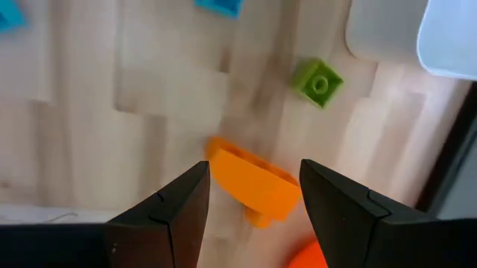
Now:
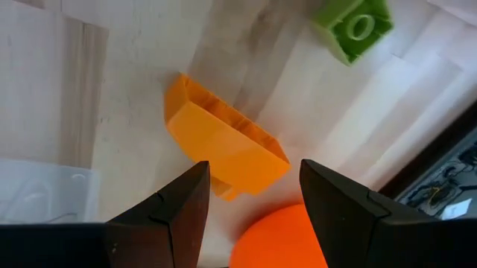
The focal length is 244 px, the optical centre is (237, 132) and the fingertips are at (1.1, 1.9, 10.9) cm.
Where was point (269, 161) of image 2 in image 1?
[286, 188]
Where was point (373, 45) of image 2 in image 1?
[333, 94]
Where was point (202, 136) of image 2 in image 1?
[234, 173]
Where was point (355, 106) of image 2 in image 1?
[345, 138]
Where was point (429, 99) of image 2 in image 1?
[409, 122]
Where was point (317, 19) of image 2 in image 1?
[292, 86]
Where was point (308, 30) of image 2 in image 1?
[290, 94]
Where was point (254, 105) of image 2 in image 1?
[267, 150]
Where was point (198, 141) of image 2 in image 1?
[232, 177]
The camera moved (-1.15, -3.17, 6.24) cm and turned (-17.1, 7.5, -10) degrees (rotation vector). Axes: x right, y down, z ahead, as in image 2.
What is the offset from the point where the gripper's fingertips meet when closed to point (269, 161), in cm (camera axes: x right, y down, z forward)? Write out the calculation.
In image 1: (286, 188)
Lens distortion: small
With the camera's turn undone = (286, 188) rotated by (17.1, -7.5, 10) degrees = (249, 119)
Disparity in y = 119 - 161 = -42 px
Pixels from centre = 119 - 132 = -13 px
Depth = (focal length × move down - pixels from centre × move ahead) / disparity = (244 × (-3.17) - (-13) × 6.24) / (-42) = (-773.48 - (-81.12)) / (-42) = -692.36 / (-42) = 16.5 cm
Right of the camera = (x - centre x) × depth / focal length = (269 - 237) × 16.5 / 244 = 2.2 cm
Down from the camera = (y - centre y) × depth / focal length = (161 - 132) × 16.5 / 244 = 2.0 cm
Offset = (right, down, depth) - fingertips = (2.2, 2.0, 16.5) - (1.1, 1.9, 10.9) = (1.1, 0.1, 5.6) cm
If I closed now, would that point be between the fingertips? no
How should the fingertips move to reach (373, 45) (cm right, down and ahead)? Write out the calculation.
In image 1: (333, 94)
Lens distortion: small
With the camera's turn undone = (333, 94) rotated by (17.1, -7.5, 10) degrees = (316, 33)
Disparity in x = 316 - 373 = -57 px
Pixels from centre = 316 - 237 = 79 px
Depth = (focal length × move right - pixels from centre × move ahead) / disparity = (244 × (-1.15) - 79 × 6.24) / (-57) = (-280.6 - 492.96) / (-57) = -773.56 / (-57) = 13.6 cm
Right of the camera = (x - centre x) × depth / focal length = (373 - 237) × 13.6 / 244 = 7.6 cm
Down from the camera = (y - centre y) × depth / focal length = (45 - 132) × 13.6 / 244 = -4.8 cm
Offset = (right, down, depth) - fingertips = (7.6, -4.8, 13.6) - (1.1, 1.9, 10.9) = (6.5, -6.7, 2.7) cm
If I closed now, would that point be between the fingertips? no
